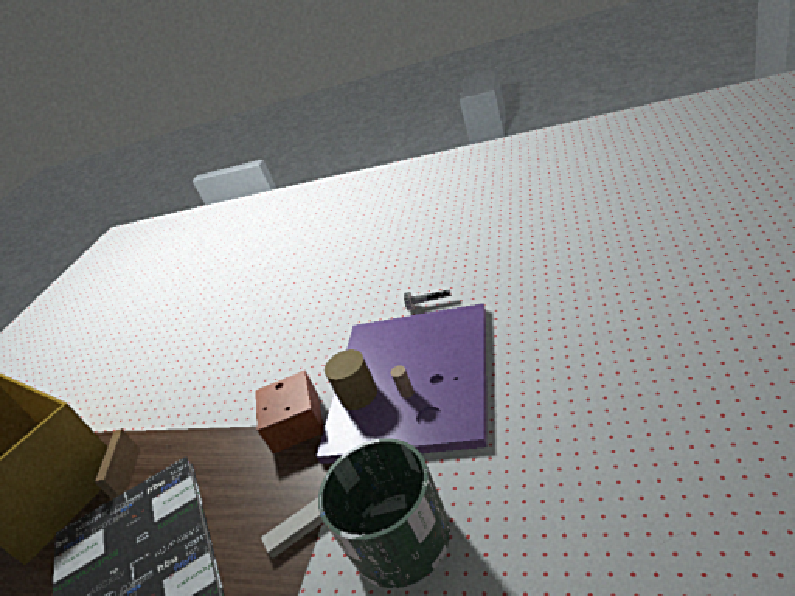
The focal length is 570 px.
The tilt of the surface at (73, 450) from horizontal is 90 deg.
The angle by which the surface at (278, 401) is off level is 1 deg.
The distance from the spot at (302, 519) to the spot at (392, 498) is 8.2 cm.
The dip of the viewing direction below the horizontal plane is 34 deg.
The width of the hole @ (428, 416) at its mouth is 2.6 cm.
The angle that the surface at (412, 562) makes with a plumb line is 2 deg.
